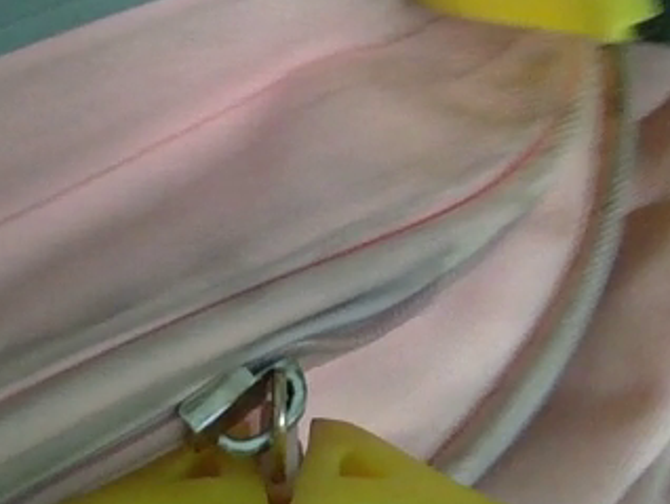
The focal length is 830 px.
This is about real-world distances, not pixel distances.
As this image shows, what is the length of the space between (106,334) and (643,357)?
8.1cm

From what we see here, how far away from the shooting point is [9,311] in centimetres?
8.5

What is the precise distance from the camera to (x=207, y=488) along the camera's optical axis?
0.256 feet

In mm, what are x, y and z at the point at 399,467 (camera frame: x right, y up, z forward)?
(6, -21, 83)

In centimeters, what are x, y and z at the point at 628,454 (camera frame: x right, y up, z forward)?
(4.1, -2.8, 12.3)

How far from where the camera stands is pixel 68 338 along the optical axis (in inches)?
3.35

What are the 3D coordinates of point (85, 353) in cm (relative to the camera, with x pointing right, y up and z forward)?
(-2.6, -1.0, 8.5)

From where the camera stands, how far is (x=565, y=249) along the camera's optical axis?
0.404 feet

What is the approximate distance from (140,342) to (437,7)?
0.057 metres

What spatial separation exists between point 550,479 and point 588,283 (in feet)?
0.091

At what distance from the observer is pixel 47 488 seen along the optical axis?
0.272 ft

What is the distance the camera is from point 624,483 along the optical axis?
0.401 ft

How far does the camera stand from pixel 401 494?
0.078m

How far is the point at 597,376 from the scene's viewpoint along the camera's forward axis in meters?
0.126

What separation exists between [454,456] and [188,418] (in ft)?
0.132

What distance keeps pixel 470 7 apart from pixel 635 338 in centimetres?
5.8

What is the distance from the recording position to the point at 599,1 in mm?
83
